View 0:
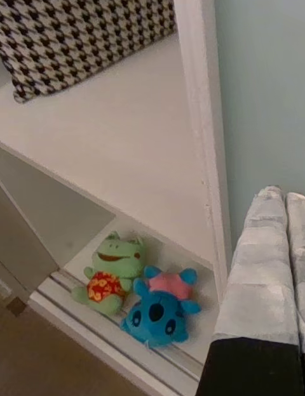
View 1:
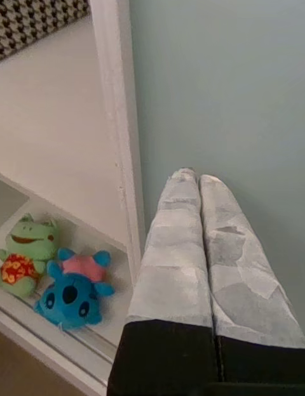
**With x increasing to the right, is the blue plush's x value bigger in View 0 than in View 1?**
yes

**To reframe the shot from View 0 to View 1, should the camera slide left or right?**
right

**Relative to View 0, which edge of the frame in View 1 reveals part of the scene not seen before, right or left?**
right

